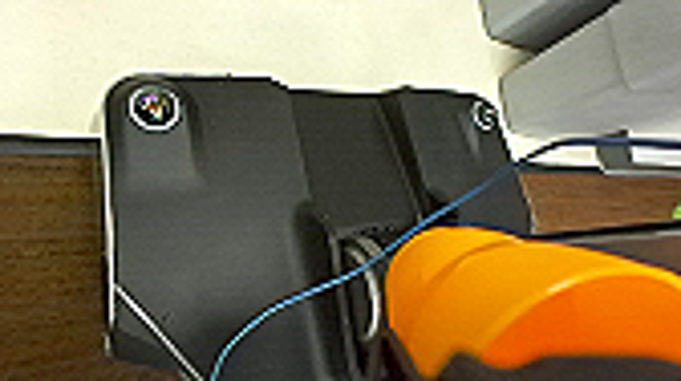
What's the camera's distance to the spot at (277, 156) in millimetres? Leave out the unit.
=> 474
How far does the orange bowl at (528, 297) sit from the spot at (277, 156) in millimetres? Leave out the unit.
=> 383
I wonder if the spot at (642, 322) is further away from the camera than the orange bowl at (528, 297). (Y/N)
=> Y
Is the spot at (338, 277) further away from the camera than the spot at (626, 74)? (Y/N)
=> N
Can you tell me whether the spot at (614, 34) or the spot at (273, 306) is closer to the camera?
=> spot at (273, 306)
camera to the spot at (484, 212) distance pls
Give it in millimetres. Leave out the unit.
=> 601
